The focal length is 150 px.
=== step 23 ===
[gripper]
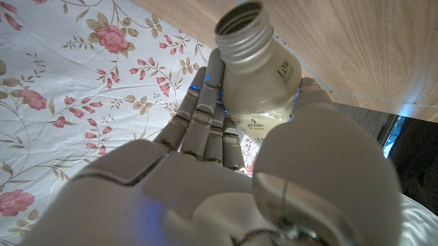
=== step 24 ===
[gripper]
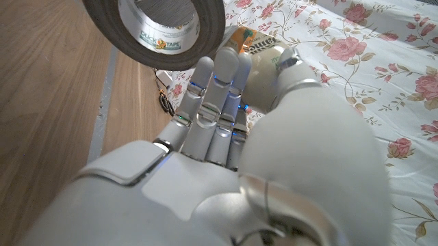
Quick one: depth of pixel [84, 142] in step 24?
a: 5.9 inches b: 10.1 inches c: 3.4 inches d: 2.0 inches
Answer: b
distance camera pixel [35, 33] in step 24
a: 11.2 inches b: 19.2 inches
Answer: a
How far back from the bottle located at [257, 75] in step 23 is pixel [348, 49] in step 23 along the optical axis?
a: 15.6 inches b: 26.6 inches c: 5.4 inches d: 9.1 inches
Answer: c
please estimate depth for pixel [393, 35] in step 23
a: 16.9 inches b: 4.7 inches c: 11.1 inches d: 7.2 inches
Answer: d
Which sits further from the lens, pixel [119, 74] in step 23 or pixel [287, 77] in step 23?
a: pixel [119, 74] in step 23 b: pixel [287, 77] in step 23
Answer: a
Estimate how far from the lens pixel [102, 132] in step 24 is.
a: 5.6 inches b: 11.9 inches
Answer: b
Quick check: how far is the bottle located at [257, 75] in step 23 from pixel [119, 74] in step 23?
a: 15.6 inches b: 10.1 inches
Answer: a
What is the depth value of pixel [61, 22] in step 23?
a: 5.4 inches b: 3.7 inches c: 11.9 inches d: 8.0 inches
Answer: c
